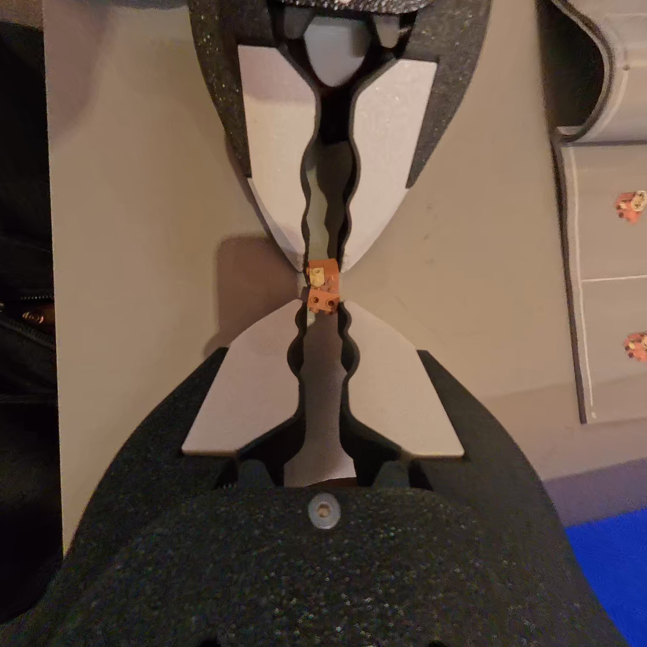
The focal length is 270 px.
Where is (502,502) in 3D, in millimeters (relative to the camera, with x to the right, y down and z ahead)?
(36, 36, 55)

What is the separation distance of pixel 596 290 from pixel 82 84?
346 millimetres

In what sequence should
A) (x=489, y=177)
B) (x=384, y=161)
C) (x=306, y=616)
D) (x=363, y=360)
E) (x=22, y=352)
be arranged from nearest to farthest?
(x=306, y=616), (x=363, y=360), (x=384, y=161), (x=22, y=352), (x=489, y=177)

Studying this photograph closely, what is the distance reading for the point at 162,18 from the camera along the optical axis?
164 mm

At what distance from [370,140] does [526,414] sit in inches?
7.44

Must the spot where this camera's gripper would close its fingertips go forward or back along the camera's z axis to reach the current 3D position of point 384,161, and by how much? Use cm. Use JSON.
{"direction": "back", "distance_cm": 3.2}

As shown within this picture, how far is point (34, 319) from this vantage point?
0.161 metres

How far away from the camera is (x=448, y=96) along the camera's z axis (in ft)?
0.323

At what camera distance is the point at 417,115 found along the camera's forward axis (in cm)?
10.2

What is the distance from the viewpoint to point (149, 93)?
16.3 cm

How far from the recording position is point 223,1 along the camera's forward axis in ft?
0.270

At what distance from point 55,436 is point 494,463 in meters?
0.220

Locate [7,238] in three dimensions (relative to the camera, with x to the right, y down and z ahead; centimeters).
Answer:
(-16.9, -4.5, 14.5)

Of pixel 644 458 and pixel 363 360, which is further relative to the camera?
pixel 644 458

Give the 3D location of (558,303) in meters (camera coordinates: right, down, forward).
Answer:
(0.157, -0.013, 0.182)

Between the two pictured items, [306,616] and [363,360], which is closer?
[306,616]

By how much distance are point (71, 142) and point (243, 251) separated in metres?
0.116

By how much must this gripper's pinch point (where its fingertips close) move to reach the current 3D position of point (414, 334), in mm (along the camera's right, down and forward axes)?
(58, 16, 29)

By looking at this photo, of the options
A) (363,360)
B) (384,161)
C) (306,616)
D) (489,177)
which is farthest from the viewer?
(489,177)

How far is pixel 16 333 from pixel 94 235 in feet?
0.216

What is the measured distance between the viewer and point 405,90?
0.097 m

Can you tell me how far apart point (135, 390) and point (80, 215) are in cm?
10.7

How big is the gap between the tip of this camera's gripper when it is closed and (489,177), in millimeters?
145

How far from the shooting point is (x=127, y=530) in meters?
0.050

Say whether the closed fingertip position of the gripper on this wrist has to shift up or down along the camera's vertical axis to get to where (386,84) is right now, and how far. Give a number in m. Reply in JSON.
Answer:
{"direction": "up", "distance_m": 0.075}

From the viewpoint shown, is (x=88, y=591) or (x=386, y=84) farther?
(x=386, y=84)

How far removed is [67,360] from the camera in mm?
155
